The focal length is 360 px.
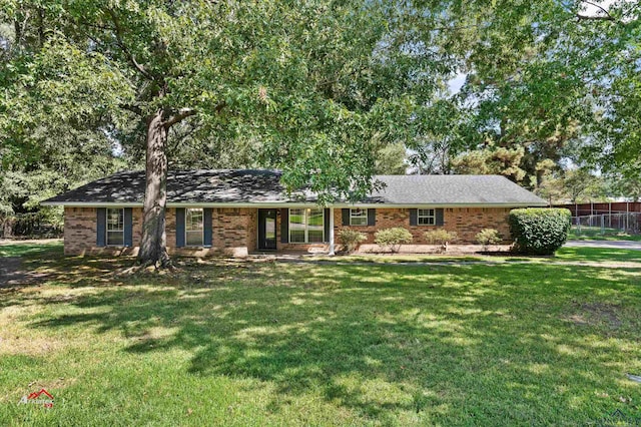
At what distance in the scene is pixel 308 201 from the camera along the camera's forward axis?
15.1m

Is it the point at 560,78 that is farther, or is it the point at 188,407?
the point at 560,78

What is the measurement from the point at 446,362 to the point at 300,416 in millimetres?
2142

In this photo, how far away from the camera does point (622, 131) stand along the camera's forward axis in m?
9.66

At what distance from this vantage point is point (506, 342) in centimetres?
518

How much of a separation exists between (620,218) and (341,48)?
29.1m

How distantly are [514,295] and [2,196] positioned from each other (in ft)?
89.9

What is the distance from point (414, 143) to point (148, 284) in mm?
7618

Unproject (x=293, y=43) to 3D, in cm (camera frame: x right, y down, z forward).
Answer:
(-63, -405, 851)

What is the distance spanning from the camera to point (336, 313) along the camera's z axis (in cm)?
667

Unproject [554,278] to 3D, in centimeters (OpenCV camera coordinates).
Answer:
(654, 181, 997)

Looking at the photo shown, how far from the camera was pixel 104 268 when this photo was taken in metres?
12.2

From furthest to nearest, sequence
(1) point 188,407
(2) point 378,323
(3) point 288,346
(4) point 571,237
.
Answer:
1. (4) point 571,237
2. (2) point 378,323
3. (3) point 288,346
4. (1) point 188,407

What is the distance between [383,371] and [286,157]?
4.91 metres

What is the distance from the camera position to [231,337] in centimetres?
536

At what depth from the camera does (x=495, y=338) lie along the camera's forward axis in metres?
5.34

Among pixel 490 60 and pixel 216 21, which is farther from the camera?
pixel 490 60

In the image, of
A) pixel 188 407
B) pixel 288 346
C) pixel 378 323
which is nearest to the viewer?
pixel 188 407

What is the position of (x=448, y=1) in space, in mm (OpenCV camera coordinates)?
(3624, -6012, 10117)

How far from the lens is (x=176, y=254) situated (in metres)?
15.5

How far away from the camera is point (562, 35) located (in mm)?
9641

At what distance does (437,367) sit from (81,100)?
851 cm

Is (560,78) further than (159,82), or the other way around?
(159,82)
